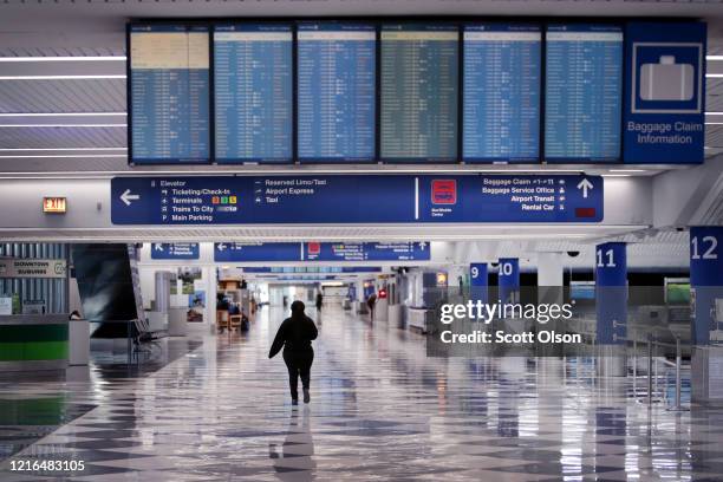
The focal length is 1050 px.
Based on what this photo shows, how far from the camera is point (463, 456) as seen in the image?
426 inches

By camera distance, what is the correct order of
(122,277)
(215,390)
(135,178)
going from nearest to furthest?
(135,178) → (215,390) → (122,277)

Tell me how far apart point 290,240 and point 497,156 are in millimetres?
23147

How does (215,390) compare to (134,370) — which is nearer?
(215,390)

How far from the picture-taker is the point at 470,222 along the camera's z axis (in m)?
14.8

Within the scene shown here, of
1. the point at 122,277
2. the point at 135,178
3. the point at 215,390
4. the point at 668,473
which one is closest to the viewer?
the point at 668,473

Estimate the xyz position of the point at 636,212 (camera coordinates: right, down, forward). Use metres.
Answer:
(4.80, -0.51, 18.36)

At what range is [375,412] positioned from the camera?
589 inches

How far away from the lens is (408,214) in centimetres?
1496

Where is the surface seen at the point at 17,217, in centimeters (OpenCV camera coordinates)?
(-629, -42, 1920)

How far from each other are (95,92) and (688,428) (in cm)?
833

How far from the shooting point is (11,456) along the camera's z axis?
423 inches

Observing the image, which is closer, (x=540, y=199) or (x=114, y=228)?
(x=540, y=199)

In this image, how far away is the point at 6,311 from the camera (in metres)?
29.5

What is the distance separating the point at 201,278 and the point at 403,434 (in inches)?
1507

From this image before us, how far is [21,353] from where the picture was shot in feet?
76.9

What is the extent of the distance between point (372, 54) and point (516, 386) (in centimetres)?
1252

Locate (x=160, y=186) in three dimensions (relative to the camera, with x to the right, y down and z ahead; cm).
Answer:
(-277, -76, 1446)

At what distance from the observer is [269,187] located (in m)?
14.2

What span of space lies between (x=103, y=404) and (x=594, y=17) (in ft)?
36.4

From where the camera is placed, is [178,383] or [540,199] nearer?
[540,199]

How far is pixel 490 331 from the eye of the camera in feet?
93.5

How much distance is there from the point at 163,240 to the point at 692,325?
50.5 feet
